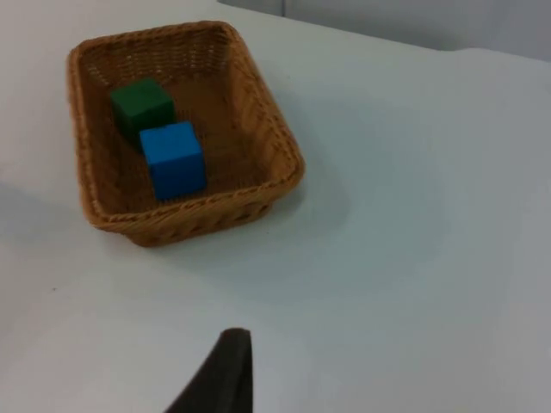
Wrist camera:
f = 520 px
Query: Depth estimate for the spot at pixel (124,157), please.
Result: 22.2 in
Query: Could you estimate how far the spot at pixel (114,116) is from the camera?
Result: 22.5 in
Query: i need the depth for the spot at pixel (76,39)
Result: 29.2 in
